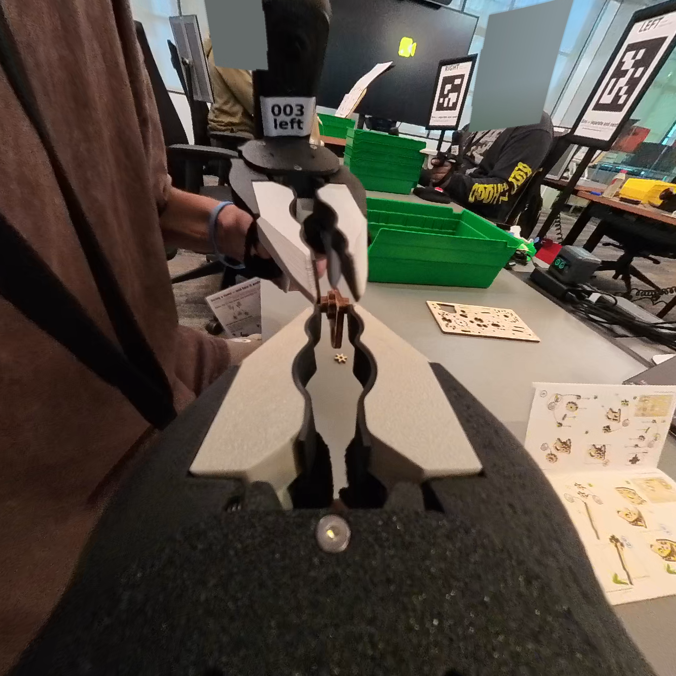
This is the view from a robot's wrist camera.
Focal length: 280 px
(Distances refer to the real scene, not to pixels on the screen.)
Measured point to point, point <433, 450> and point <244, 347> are 38 centimeters apart.
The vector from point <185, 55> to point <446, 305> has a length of 191 centimeters.
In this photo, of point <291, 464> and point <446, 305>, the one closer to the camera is point <291, 464>.
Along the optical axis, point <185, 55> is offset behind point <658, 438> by 114 centimeters.
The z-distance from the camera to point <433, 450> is 7 centimeters.
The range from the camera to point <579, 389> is 26 centimeters.
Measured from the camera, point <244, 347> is 41 centimeters away.
